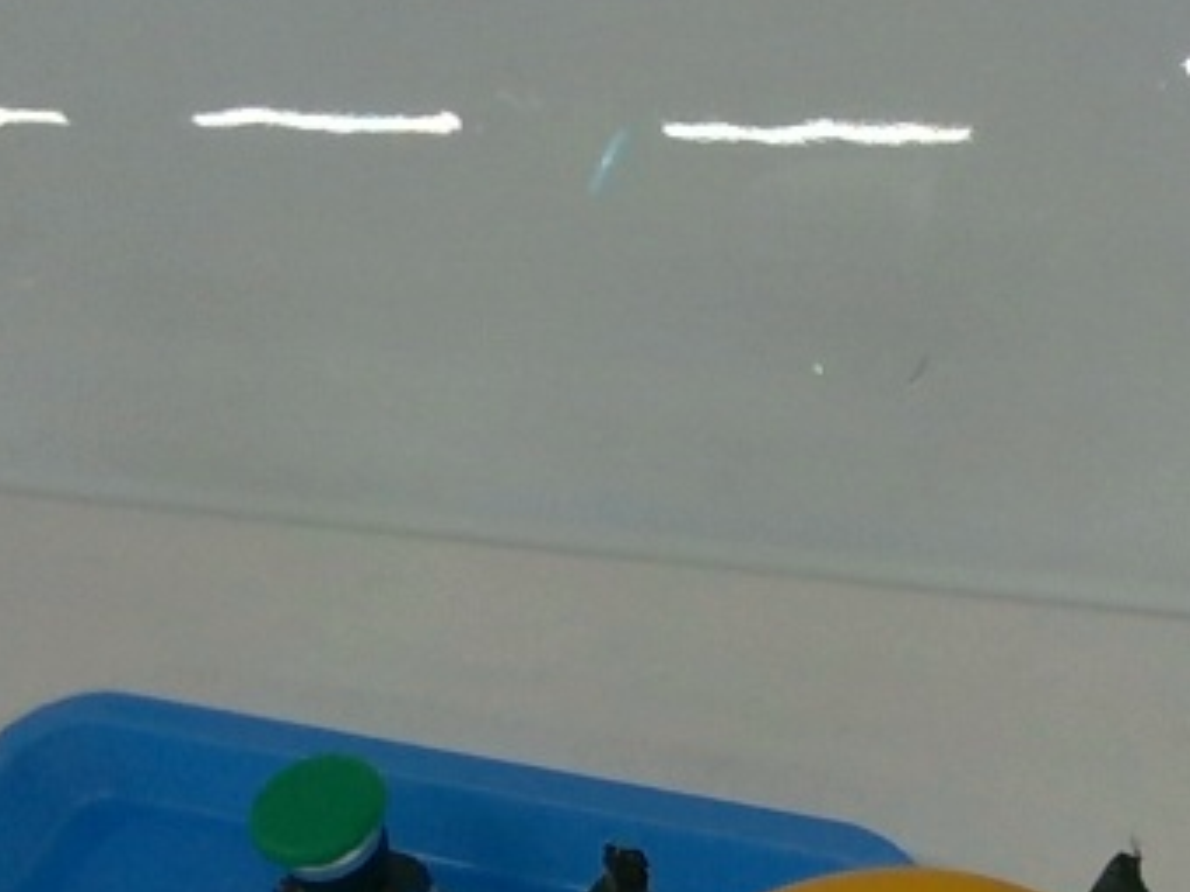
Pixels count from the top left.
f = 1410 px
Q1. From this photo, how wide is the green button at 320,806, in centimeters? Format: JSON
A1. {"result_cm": 3.6}

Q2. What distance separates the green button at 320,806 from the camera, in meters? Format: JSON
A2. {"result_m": 0.382}

